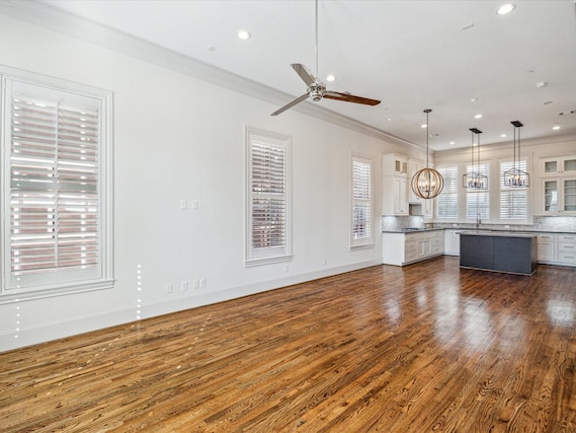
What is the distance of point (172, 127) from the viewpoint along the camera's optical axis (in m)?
4.35

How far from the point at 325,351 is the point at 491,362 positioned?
1.50 metres

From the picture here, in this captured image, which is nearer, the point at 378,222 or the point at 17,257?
the point at 17,257

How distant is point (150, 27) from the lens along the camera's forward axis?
3.68m

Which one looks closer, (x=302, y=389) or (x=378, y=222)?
(x=302, y=389)

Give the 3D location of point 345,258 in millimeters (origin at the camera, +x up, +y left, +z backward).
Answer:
(-931, -1299, -7157)

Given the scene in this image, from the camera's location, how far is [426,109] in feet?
21.0

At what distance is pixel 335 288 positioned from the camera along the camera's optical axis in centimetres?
573

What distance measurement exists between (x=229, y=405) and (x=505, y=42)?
4888 mm

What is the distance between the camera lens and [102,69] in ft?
12.4

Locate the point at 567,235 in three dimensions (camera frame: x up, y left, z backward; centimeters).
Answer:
(-48, -704, -791)

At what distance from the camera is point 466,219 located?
10.0 metres

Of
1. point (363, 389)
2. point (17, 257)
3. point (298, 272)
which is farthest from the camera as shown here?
point (298, 272)

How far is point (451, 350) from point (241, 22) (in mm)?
4097

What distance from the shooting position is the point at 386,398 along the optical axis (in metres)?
2.33

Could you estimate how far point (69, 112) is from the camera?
358 cm

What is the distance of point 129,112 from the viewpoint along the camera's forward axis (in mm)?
3966

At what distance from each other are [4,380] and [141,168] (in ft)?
7.98

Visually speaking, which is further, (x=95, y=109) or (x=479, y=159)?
(x=479, y=159)

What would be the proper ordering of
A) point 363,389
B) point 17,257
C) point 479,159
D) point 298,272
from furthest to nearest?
point 479,159, point 298,272, point 17,257, point 363,389

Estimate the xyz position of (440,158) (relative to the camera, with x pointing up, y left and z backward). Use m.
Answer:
(1.94, -5.14, -10.66)

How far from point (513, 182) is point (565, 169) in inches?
87.5

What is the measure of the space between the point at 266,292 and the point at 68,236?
3.00m
